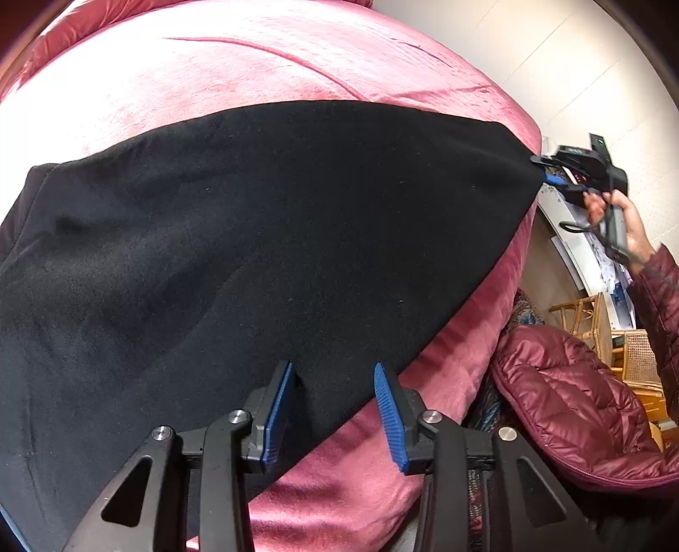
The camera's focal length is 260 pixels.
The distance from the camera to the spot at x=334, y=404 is 12.4 centimeters.
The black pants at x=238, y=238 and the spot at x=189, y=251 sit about 2.8 centimeters from each other.
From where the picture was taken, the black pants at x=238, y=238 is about 13.5 centimeters away.
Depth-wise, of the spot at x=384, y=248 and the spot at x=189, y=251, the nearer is the spot at x=189, y=251.
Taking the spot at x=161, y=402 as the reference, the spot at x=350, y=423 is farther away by 3.8 centimeters.
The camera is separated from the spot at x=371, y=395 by 13.1 centimeters.
